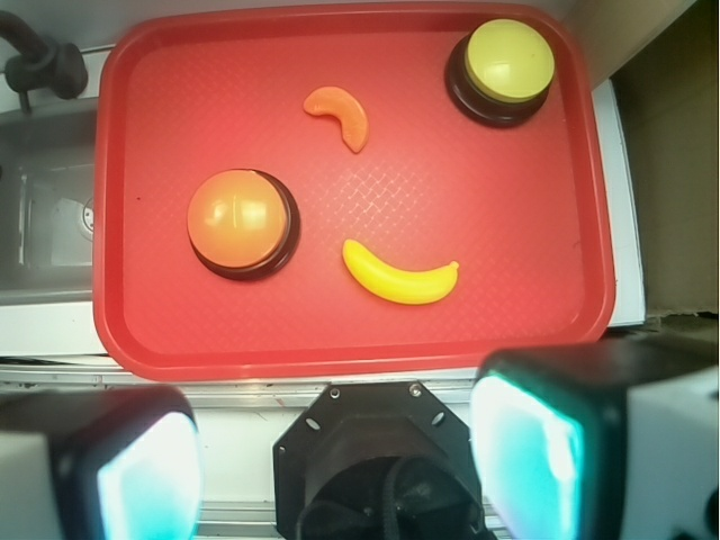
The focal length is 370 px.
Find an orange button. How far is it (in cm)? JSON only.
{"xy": [240, 221], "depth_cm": 26.5}
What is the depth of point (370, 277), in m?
0.286
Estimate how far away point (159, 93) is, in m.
0.306
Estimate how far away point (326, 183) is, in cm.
30.3
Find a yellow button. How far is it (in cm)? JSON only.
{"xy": [503, 66], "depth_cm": 28.2}
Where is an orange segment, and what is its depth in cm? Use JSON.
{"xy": [342, 114], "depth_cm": 30.2}
